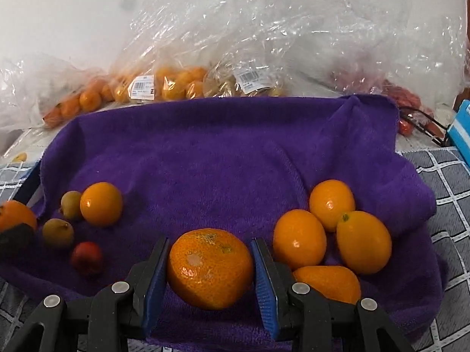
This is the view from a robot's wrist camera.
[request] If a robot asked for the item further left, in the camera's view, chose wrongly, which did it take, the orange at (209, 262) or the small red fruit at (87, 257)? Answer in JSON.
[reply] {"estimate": "the orange"}
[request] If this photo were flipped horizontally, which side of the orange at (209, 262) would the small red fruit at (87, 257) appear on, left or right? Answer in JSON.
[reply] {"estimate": "right"}
